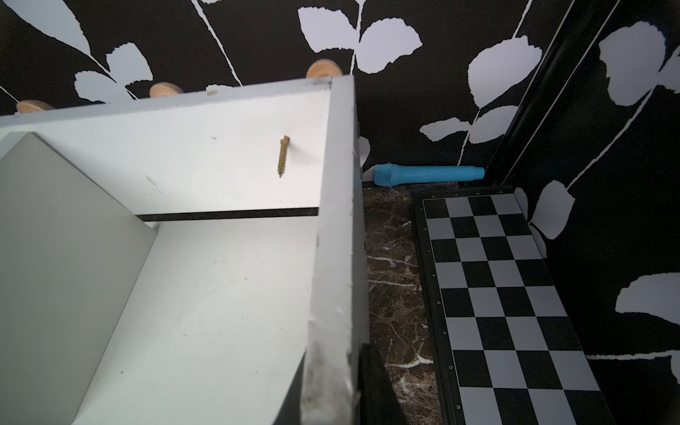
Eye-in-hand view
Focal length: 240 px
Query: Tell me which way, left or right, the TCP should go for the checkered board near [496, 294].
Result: right
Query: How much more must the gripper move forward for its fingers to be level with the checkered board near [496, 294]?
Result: about 8.1 inches
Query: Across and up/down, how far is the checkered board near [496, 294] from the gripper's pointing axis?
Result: right 9.0 inches and down 6.4 inches
